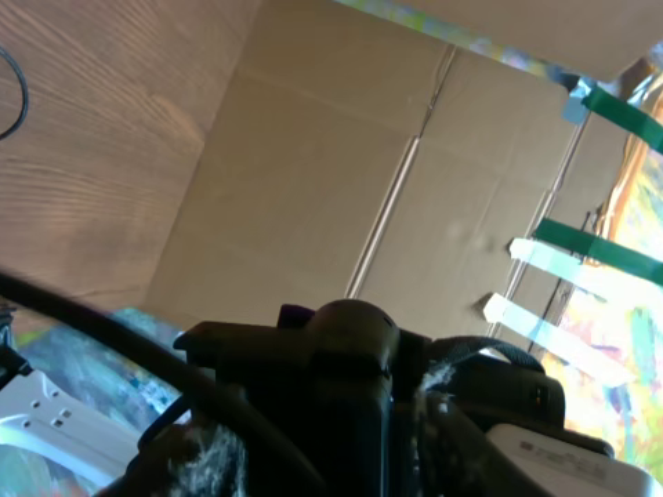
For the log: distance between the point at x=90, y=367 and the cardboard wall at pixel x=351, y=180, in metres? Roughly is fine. Approx. 0.74 m
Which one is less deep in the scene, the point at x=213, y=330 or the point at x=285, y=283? The point at x=213, y=330
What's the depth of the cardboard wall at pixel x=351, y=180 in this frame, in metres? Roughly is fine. Approx. 0.98 m
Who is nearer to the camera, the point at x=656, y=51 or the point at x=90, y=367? The point at x=656, y=51
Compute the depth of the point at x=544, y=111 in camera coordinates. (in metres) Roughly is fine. Approx. 0.93 m
